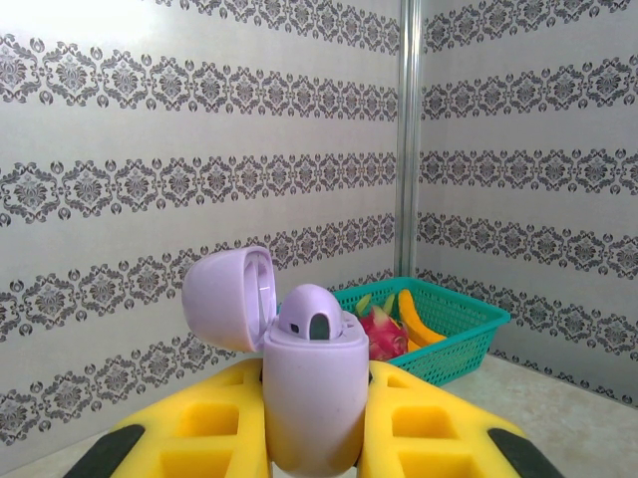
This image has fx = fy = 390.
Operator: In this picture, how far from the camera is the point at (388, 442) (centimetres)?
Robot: The camera is 6.4 centimetres from the point at (388, 442).
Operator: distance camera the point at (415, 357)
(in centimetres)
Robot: I'd say 53.0 centimetres.
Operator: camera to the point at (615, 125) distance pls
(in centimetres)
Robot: Approximately 59.5 centimetres.
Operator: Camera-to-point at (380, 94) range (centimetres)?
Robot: 81.4 centimetres from the camera.
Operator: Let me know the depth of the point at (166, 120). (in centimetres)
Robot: Close to 54.1 centimetres.
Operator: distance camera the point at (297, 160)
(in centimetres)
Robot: That's 70.0 centimetres.
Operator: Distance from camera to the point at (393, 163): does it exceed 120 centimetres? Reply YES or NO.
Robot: NO
